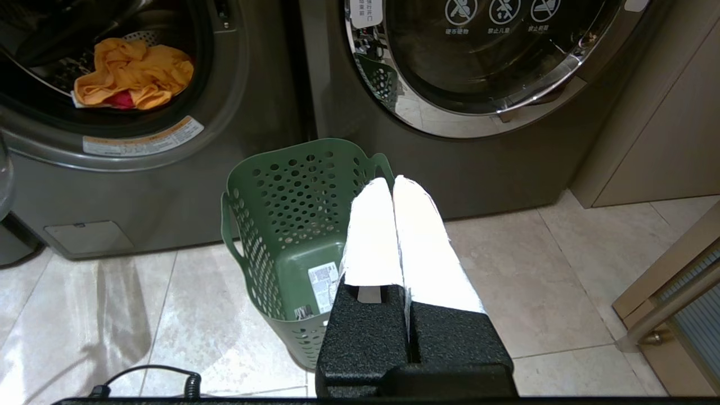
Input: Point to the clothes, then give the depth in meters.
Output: x=131, y=73, 0.786 m
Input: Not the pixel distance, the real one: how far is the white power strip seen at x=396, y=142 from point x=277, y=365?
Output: I can't spot any white power strip.
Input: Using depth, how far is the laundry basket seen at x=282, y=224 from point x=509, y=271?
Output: approx 0.572 m
